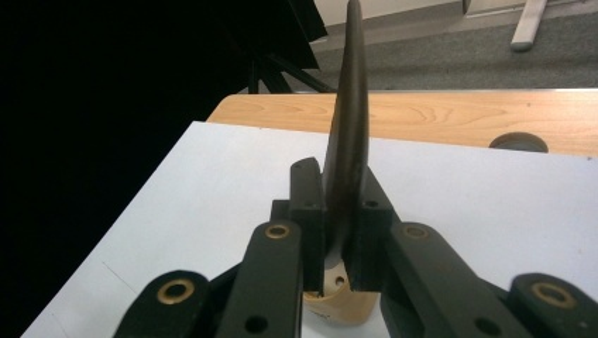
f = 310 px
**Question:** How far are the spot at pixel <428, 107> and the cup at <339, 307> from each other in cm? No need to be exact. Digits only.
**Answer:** 28

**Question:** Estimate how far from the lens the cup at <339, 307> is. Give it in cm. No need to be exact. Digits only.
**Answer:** 22

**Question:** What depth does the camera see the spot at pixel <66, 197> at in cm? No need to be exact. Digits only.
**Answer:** 94

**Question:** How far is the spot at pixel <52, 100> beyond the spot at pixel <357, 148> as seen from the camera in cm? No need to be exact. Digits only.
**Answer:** 80

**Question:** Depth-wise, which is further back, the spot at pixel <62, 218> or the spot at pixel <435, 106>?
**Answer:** spot at pixel <62, 218>

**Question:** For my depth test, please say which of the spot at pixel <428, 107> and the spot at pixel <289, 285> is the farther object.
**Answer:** spot at pixel <428, 107>

